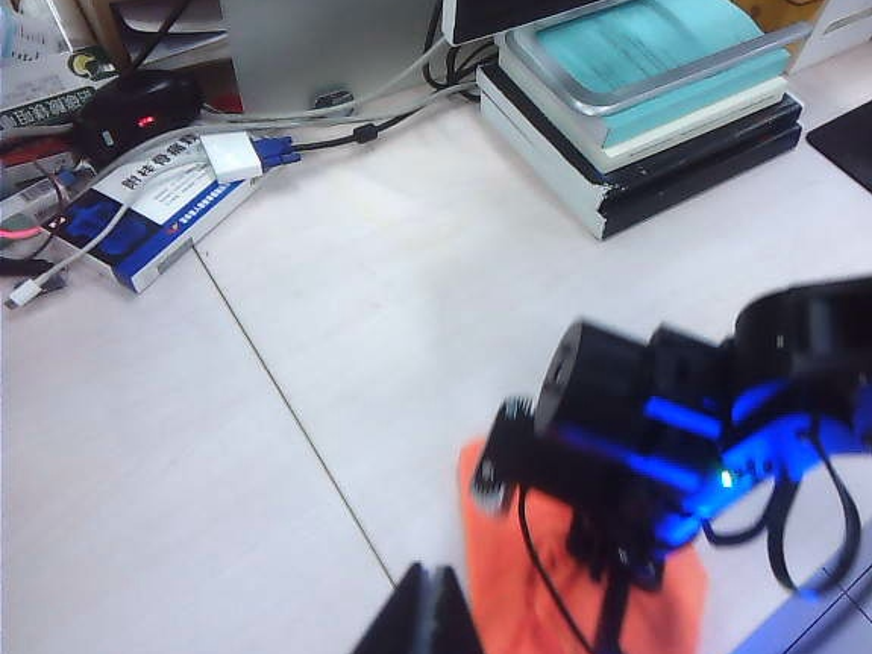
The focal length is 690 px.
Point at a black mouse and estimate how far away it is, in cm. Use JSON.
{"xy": [149, 102], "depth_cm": 60.0}
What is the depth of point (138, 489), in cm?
47.5
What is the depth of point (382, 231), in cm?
63.6
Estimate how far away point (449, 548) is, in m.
0.477
